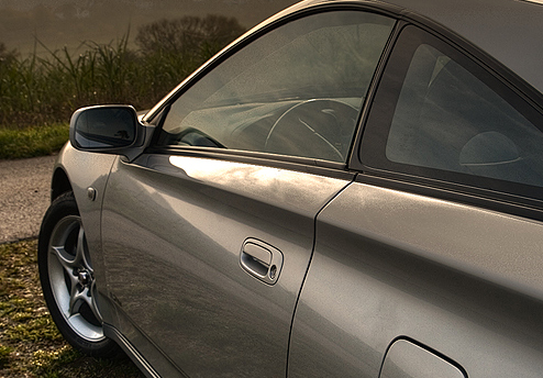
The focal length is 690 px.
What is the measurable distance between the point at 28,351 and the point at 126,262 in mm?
1409

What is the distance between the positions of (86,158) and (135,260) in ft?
2.61

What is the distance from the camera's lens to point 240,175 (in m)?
2.04

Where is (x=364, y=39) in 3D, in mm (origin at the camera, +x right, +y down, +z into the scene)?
(257, -415, 1905)

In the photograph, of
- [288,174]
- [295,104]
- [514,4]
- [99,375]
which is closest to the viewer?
[514,4]

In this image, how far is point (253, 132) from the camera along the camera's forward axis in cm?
226

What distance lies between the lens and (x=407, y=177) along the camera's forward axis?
1550 mm

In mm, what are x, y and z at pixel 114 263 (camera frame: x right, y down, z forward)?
(-627, 297, 2756)

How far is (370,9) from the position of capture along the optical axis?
1852mm

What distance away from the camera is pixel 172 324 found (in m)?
2.29

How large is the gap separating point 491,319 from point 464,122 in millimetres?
514

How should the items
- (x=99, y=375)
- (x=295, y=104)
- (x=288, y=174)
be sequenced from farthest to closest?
(x=99, y=375), (x=295, y=104), (x=288, y=174)

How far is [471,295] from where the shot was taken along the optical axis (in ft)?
3.92

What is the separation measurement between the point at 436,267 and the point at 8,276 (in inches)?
161

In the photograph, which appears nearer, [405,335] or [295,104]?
[405,335]

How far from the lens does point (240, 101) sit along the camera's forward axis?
2.43 metres

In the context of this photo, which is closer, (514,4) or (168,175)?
(514,4)

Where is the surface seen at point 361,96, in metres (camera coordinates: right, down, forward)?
(0.24, -0.25, 1.87)

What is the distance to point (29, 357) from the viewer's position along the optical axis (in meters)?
3.59

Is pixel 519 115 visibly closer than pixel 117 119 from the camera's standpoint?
Yes

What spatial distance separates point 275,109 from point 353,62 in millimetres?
329

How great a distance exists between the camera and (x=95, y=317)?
3.41m

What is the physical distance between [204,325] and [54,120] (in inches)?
364
